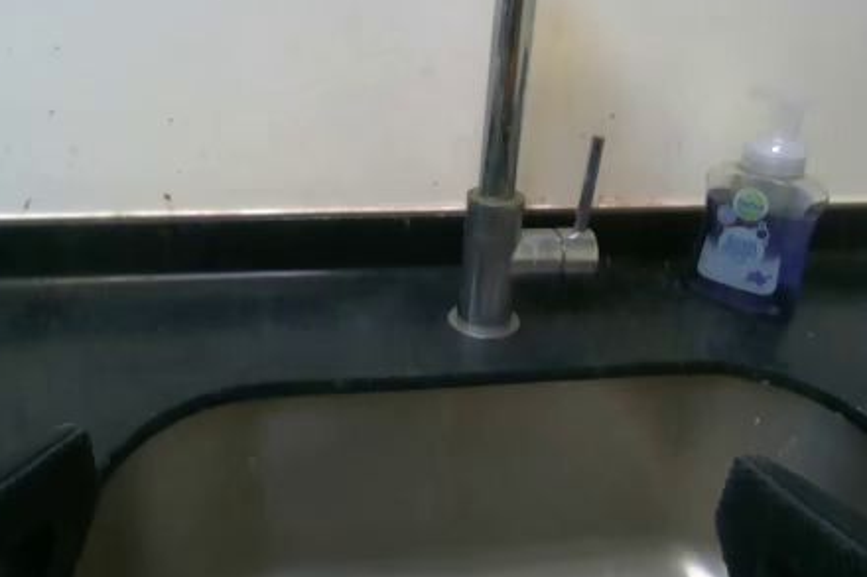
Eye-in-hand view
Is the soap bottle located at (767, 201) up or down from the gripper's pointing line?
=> Down
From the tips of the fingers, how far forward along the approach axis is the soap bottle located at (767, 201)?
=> About 34.8 cm
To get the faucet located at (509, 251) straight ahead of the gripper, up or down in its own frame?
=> Down
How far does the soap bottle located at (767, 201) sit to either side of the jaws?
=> Right: 24.6 cm
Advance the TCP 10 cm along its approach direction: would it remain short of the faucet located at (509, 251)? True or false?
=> True
